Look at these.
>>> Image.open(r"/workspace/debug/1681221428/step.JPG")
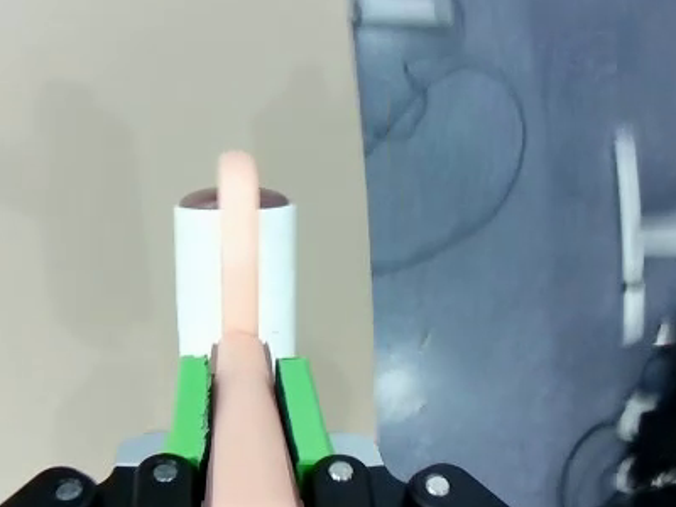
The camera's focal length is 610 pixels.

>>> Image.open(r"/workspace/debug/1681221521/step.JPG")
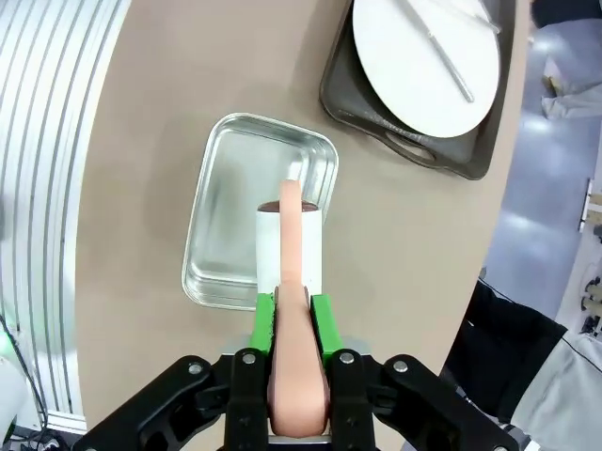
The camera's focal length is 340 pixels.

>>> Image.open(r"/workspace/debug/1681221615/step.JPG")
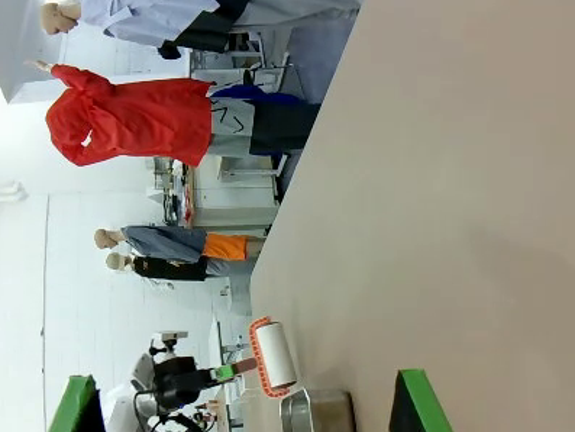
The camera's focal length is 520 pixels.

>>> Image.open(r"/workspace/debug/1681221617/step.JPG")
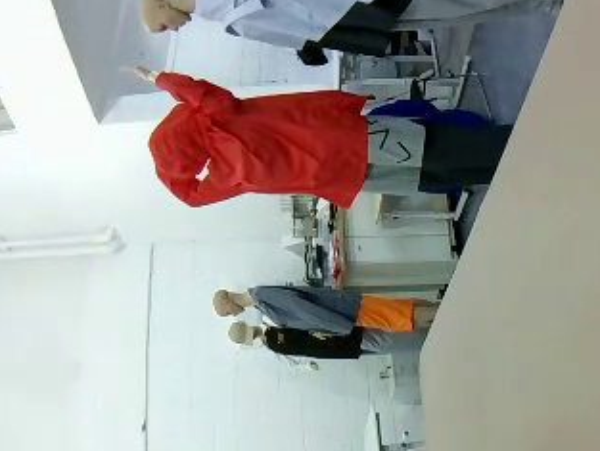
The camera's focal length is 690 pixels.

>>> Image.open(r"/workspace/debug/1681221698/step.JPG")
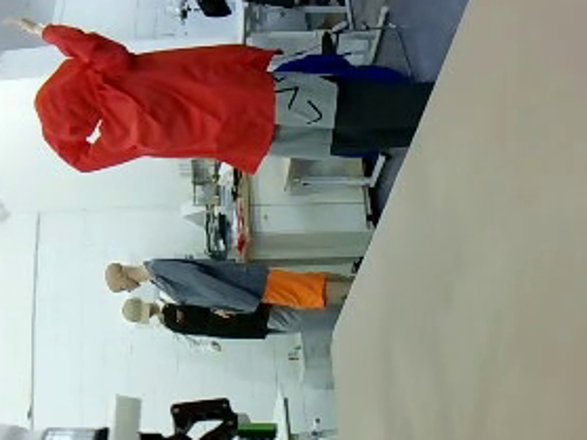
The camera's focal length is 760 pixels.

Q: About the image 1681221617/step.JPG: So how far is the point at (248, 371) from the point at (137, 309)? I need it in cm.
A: 110.2 cm
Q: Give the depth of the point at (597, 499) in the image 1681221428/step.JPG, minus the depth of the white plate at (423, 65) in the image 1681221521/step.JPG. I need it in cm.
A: 92.5 cm
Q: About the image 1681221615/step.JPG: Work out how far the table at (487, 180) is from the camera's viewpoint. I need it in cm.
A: 34.5 cm
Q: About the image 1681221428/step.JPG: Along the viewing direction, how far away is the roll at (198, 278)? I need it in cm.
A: 18.4 cm
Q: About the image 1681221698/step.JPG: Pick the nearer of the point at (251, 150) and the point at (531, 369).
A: the point at (531, 369)
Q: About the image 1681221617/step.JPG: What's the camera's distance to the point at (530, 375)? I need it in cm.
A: 63.5 cm
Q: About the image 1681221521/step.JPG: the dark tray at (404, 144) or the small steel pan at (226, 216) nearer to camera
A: the small steel pan
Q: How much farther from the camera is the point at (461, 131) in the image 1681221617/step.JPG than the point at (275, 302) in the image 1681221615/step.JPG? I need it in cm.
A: 154.0 cm
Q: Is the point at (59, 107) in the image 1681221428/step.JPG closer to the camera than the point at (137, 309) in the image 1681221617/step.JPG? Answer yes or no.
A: yes
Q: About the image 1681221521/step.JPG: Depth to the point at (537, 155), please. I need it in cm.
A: 164.8 cm
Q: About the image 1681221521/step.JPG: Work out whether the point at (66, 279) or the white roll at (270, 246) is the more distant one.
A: the point at (66, 279)
